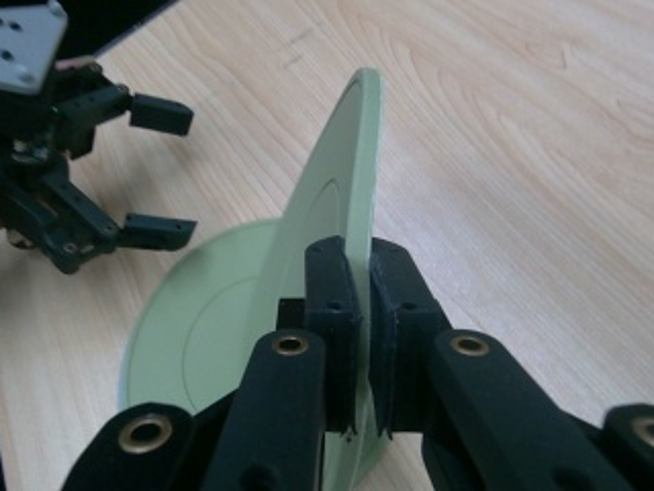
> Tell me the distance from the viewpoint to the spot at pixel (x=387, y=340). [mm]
80 mm
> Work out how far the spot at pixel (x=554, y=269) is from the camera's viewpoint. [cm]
22.2 cm
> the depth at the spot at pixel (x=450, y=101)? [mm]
284 mm
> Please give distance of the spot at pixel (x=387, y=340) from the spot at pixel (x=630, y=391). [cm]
16.8 cm
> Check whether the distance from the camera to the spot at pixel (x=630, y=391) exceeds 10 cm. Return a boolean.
true
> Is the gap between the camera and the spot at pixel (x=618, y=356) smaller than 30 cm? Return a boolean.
true
